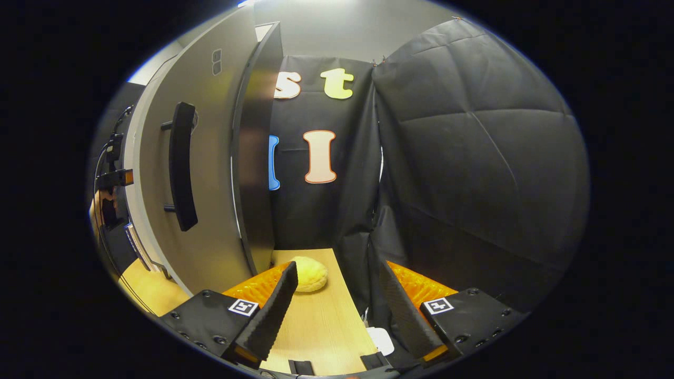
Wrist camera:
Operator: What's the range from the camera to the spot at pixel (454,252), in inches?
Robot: 16.3 in
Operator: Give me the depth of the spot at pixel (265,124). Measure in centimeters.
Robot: 50.0 cm
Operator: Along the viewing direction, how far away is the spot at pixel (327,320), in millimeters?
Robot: 370 mm
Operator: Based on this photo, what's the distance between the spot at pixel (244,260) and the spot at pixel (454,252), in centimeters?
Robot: 61.1 cm
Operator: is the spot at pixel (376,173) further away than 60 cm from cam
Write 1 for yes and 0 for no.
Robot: 1
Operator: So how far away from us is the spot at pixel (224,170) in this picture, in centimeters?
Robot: 27.3 cm
